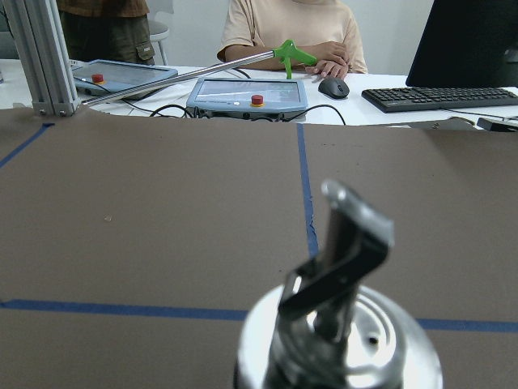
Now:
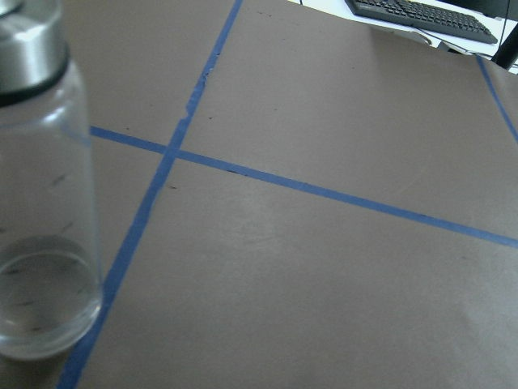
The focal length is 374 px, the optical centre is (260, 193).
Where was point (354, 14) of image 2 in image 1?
[386, 112]
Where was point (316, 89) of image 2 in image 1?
[412, 208]
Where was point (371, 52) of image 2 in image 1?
[438, 153]
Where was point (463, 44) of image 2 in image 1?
[497, 113]
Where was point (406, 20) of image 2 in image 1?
[434, 105]
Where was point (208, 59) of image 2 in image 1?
[304, 205]
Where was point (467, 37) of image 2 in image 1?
[496, 105]
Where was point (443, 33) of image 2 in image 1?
[473, 107]
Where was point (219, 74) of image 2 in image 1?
[321, 218]
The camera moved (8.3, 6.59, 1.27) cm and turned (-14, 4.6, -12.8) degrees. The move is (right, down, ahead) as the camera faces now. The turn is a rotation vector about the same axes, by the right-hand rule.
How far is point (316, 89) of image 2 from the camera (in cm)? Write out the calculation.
In image 1: (412, 208)
Lens distortion: small
With the camera's turn undone = (412, 208) rotated by (14, -4.6, 12.8) degrees = (383, 147)
Parallax in x = 383 − 316 = 67 px
Pixels from centre = 383 − 260 = 123 px
Depth = (focal length × move right − pixels from centre × move ahead) ÷ parallax = (374 × 8.3 − 123 × 1.27) ÷ 67 = (3104.2 − 156.21) ÷ 67 = 2947.99 ÷ 67 = 44.0 cm
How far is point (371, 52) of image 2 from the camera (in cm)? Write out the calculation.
In image 1: (438, 153)
Lens distortion: small
With the camera's turn undone = (438, 153) rotated by (14, -4.6, 12.8) degrees = (424, 99)
Parallax in x = 424 − 371 = 53 px
Pixels from centre = 424 − 260 = 164 px
Depth = (focal length × move right − pixels from centre × move ahead) ÷ parallax = (374 × 8.3 − 164 × 1.27) ÷ 53 = (3104.2 − 208.28) ÷ 53 = 2895.92 ÷ 53 = 54.6 cm
